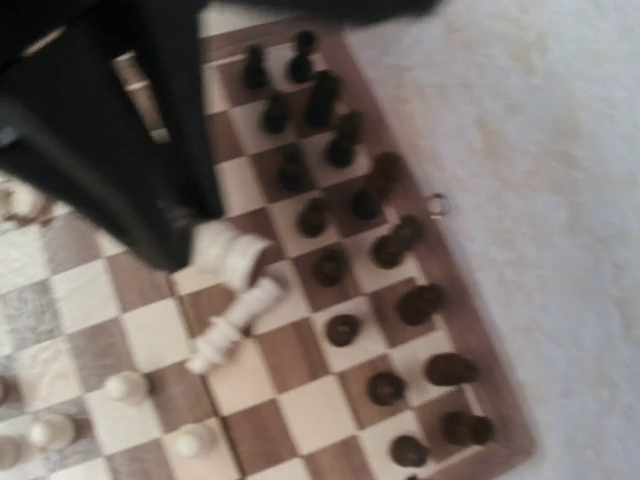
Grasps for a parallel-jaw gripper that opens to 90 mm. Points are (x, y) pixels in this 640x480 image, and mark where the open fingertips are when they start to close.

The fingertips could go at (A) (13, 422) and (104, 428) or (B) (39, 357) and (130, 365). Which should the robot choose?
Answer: A

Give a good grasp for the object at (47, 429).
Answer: [[25, 428], [90, 433]]

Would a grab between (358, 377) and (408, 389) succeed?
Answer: Yes

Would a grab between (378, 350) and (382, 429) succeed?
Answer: Yes

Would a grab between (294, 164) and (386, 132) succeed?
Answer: Yes

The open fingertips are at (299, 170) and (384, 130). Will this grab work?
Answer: Yes

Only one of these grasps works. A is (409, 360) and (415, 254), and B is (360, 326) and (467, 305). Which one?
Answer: B

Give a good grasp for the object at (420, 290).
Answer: [[375, 322], [450, 292]]

